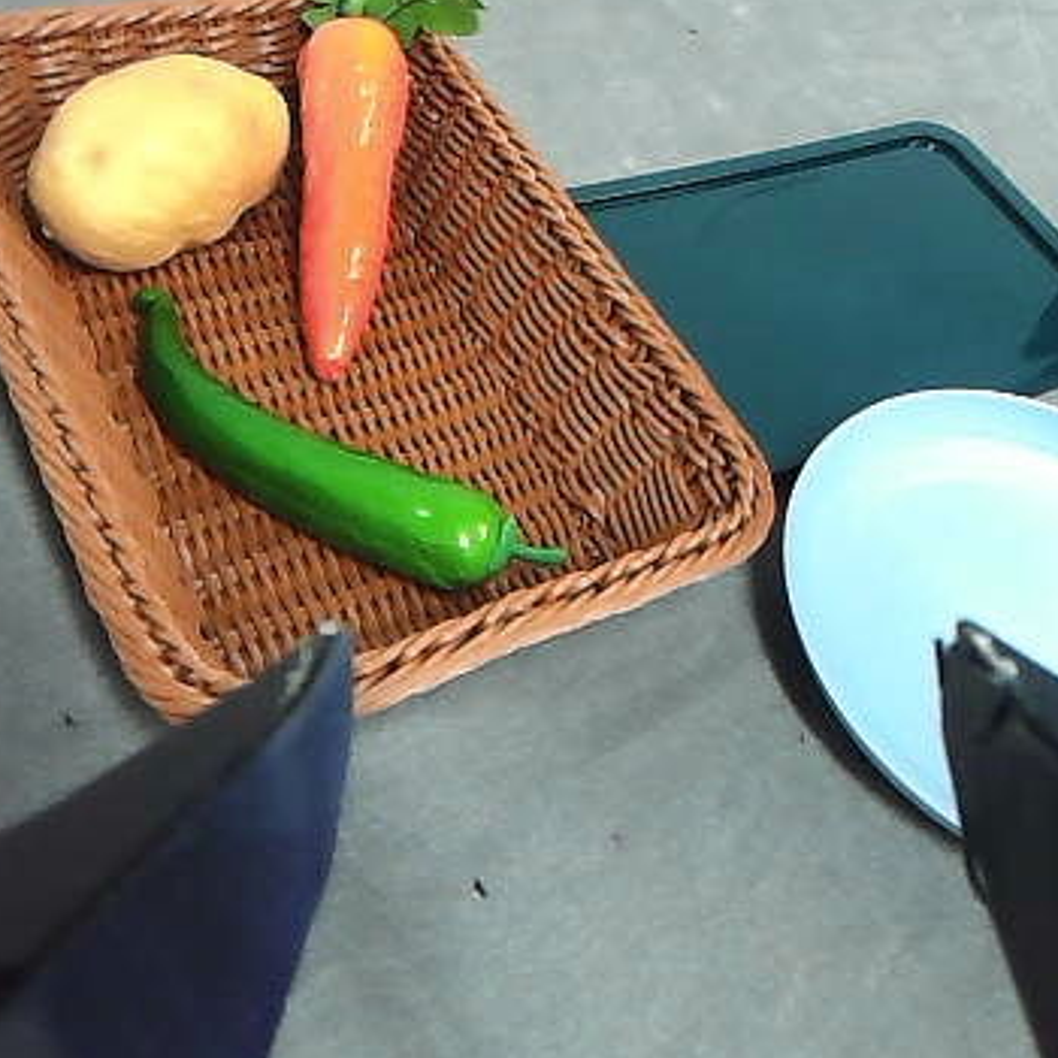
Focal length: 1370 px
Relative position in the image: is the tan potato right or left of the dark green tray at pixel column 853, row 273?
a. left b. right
a. left
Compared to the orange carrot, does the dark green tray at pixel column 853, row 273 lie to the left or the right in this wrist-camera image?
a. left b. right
b. right
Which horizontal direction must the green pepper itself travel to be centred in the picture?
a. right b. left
a. right
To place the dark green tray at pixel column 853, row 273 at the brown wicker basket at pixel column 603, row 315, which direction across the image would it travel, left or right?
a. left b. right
a. left
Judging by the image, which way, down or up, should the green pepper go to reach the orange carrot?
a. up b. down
a. up
